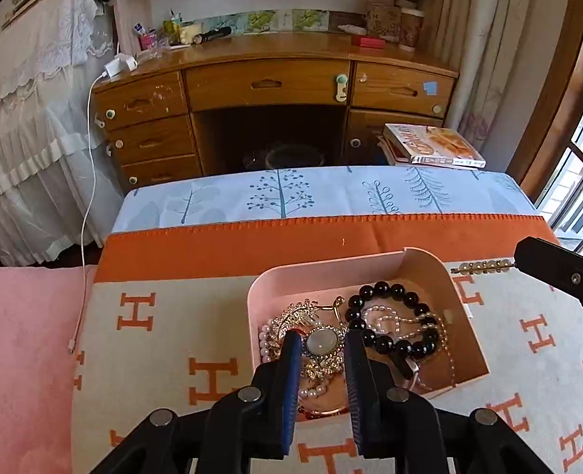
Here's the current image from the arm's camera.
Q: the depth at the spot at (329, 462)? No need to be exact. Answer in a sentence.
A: Looking through the camera, the spot at (329, 462) is about 172 mm away.
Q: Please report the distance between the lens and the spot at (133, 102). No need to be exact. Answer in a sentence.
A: The camera sees the spot at (133, 102) at a depth of 767 mm.
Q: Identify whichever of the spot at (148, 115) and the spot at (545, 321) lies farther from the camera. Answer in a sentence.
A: Measured from the camera, the farther of the spot at (148, 115) and the spot at (545, 321) is the spot at (148, 115).
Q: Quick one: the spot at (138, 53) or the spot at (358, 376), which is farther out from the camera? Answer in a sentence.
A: Of the spot at (358, 376) and the spot at (138, 53), the camera is farther from the spot at (138, 53).
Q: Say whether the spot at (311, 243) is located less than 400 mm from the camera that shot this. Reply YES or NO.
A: YES
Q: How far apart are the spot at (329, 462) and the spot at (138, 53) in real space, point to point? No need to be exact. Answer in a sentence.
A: Measured point to point, the spot at (329, 462) and the spot at (138, 53) are 1329 mm apart.
